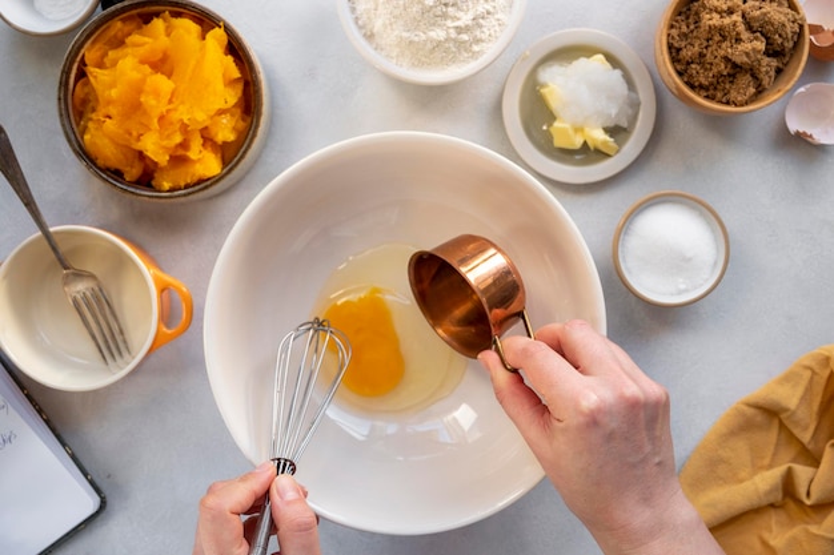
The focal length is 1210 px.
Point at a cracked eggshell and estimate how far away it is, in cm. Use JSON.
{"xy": [812, 113], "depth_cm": 80.1}
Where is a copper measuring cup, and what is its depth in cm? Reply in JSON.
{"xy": [469, 293], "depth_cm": 75.2}
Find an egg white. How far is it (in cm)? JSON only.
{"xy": [408, 325], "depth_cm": 79.3}
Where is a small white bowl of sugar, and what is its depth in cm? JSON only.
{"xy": [670, 248], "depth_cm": 77.6}
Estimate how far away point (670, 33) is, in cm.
76.5
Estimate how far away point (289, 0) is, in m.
0.796
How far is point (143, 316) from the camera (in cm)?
78.2
